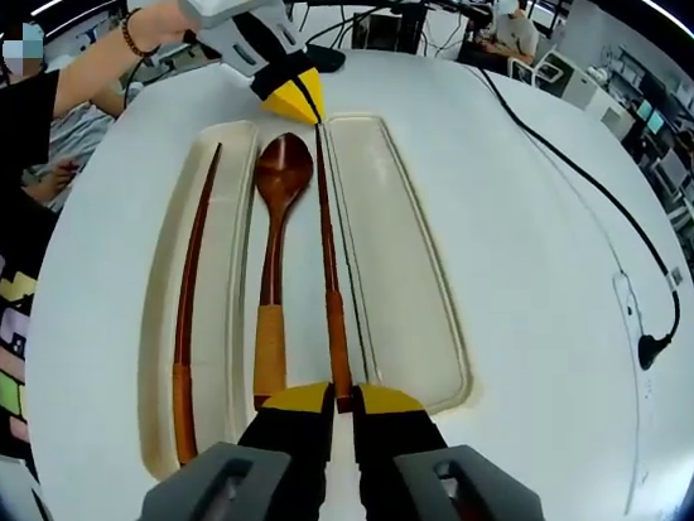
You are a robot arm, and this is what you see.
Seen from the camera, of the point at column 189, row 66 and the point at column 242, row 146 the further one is the point at column 189, row 66.
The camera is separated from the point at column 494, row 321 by 142 mm.
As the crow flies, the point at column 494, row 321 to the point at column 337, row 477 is 125 mm.
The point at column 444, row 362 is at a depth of 129 mm.
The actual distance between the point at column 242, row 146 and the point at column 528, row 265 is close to 245 mm.
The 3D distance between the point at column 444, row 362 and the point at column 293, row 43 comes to 263 mm.
